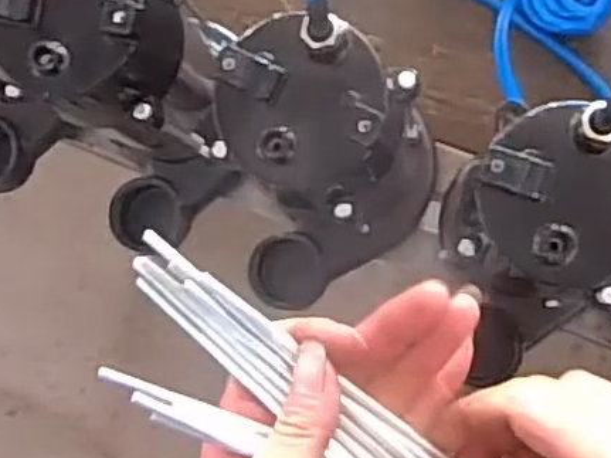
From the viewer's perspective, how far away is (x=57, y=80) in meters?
0.441

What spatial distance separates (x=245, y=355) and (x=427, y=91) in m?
0.372

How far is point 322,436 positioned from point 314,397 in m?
0.014

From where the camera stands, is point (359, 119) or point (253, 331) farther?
point (359, 119)

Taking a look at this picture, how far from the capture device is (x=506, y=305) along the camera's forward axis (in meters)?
0.591

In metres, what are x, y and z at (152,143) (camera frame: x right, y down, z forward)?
(-0.111, -0.061, 0.633)

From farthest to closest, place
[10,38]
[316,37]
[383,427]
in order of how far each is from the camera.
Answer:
[10,38] > [316,37] > [383,427]

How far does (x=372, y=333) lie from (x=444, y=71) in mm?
371

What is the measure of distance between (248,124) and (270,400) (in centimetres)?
14.6

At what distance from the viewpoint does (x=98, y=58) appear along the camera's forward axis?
1.436 ft

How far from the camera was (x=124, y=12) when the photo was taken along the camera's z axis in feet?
1.399

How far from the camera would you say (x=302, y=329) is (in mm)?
326

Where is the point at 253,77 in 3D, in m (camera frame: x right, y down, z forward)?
(-0.025, -0.072, 0.417)

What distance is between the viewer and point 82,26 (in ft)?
1.443

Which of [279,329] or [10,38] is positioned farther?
[10,38]

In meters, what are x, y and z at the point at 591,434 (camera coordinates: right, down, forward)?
(0.095, 0.068, 0.284)

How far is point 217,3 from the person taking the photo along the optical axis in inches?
26.76

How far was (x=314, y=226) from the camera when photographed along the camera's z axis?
2.019 ft

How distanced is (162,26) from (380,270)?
24.3 centimetres

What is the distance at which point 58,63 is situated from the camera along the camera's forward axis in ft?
1.438

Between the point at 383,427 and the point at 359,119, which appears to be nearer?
the point at 383,427

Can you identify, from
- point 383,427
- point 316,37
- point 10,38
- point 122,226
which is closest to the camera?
point 383,427

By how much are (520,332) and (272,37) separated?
27.9cm
